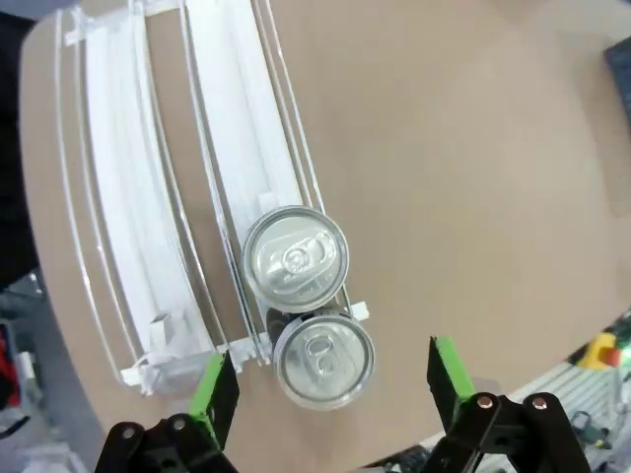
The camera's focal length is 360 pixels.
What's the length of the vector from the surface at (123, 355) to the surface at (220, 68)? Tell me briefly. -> Approximately 292 mm.
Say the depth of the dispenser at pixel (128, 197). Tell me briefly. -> 297 mm from the camera.
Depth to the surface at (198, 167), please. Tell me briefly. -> Looks like 311 mm.
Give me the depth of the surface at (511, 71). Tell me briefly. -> Depth: 375 mm.
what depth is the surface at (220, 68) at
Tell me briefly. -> Close to 309 mm.
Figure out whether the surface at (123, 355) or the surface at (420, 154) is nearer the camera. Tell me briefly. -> Should be the surface at (123, 355).
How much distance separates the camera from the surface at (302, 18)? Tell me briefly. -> About 327 mm from the camera.
